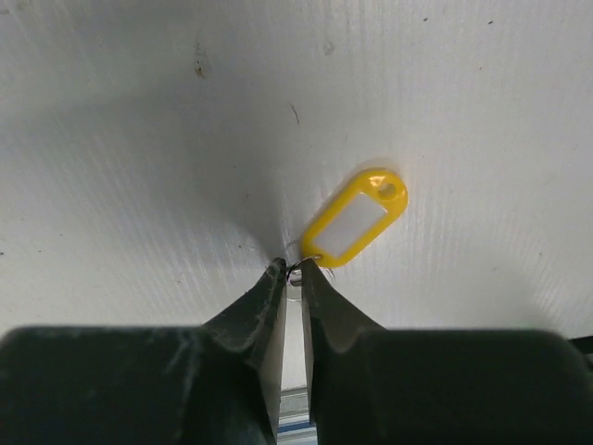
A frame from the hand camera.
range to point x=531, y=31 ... 104mm
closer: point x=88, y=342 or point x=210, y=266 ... Point x=88, y=342
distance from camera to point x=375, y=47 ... 103mm
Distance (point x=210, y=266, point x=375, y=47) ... 101mm
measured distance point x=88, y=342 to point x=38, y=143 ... 104mm
